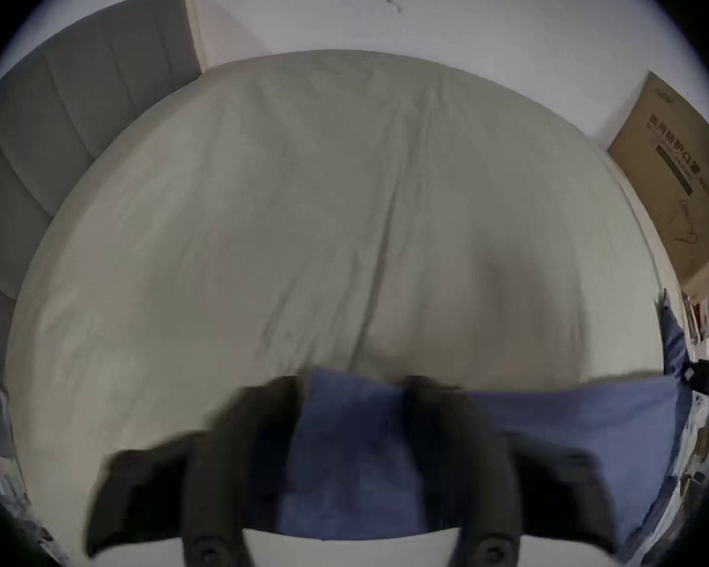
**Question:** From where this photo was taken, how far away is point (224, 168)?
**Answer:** About 16.0 centimetres from the camera.

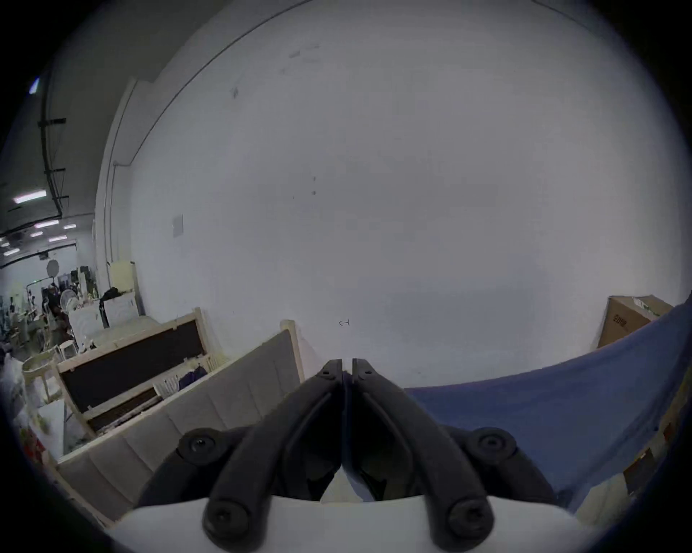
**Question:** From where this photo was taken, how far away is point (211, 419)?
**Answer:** About 45.4 centimetres from the camera.

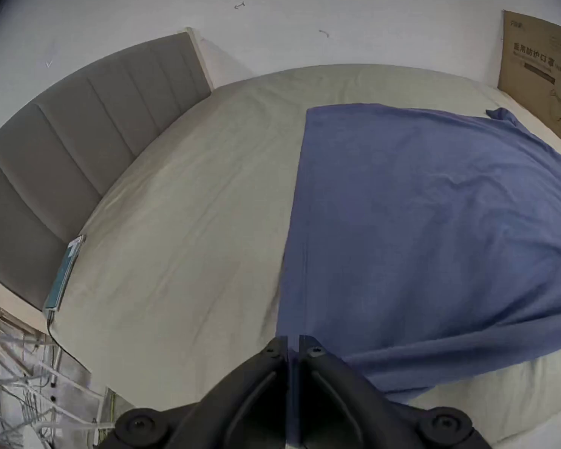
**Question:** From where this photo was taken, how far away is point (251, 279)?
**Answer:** About 18.2 centimetres from the camera.

